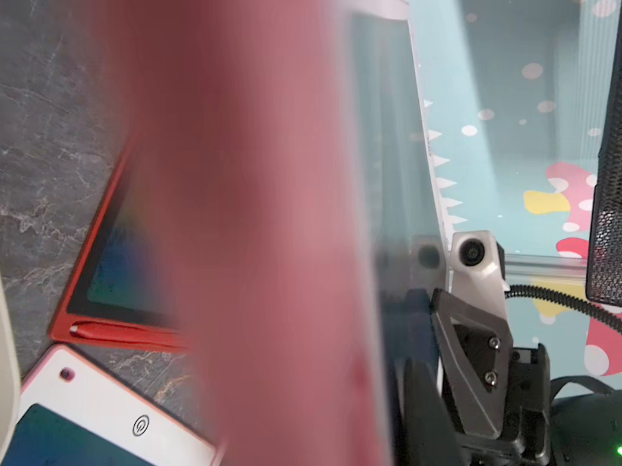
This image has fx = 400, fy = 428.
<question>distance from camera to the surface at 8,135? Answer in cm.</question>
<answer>Estimated at 25.6 centimeters.</answer>
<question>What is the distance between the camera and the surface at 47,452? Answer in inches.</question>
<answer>It's about 11.7 inches away.</answer>
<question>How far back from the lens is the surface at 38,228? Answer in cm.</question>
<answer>I'd say 27.6 centimeters.</answer>
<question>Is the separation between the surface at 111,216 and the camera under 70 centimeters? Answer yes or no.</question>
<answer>yes</answer>
